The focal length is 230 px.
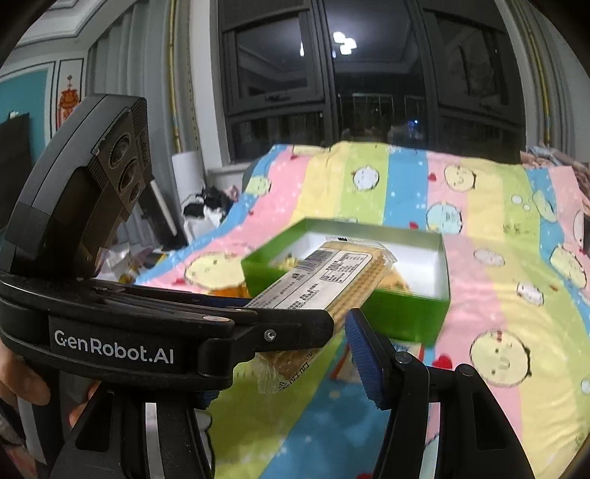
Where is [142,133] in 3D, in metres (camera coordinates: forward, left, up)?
(0.083, 0.071, 0.051)

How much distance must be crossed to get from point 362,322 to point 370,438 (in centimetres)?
13.9

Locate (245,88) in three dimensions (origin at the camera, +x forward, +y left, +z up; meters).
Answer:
(1.186, 0.303, 0.943)

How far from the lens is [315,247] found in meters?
0.474

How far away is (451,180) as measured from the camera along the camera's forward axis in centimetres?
51.6

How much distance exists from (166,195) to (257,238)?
3.909ft

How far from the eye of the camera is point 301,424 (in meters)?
0.157

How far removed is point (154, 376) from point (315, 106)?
132.8 centimetres

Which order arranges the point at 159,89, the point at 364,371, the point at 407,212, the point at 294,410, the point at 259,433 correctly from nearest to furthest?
the point at 364,371
the point at 259,433
the point at 294,410
the point at 407,212
the point at 159,89

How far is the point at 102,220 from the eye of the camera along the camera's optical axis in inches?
3.10

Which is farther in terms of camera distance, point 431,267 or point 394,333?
point 431,267

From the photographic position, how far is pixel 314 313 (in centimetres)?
9.8

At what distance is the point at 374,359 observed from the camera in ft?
0.239

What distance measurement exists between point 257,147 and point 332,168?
0.873m

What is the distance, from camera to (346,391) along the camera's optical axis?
187 mm

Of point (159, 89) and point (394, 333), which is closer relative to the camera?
point (394, 333)

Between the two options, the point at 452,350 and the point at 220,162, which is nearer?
the point at 452,350

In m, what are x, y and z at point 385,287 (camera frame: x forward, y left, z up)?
(0.288, -0.121, -0.063)

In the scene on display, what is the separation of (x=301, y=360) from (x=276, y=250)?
0.946 ft

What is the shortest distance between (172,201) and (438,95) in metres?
1.733

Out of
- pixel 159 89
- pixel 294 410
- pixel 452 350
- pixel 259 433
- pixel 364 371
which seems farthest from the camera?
pixel 159 89

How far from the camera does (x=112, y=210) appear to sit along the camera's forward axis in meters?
0.086

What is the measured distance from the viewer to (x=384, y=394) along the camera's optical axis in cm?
5.9
